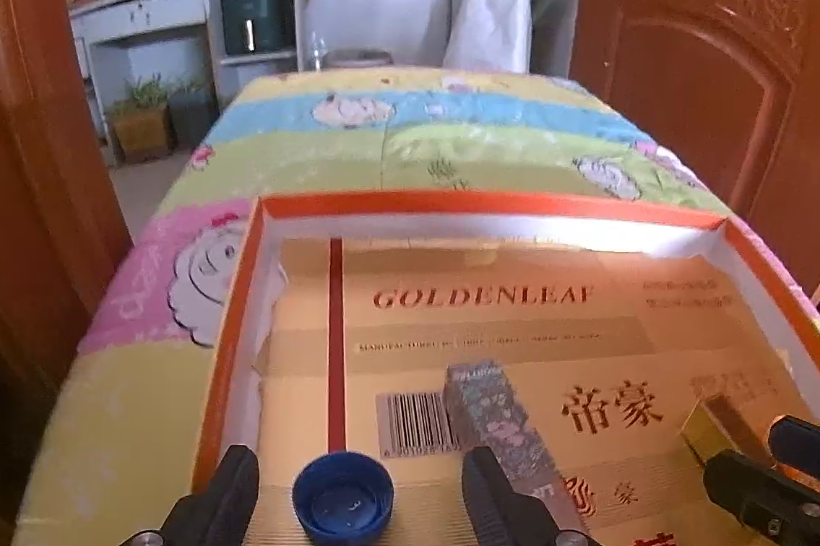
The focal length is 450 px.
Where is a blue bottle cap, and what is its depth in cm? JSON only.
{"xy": [344, 500], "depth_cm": 13.4}
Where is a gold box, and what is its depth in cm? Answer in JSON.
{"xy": [714, 424], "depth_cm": 13.0}
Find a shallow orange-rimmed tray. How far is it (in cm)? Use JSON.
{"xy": [226, 365], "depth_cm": 14.9}
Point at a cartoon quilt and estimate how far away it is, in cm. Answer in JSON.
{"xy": [445, 133], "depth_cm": 35.7}
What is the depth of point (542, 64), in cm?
123.3
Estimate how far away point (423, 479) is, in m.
0.14
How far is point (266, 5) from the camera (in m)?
1.30
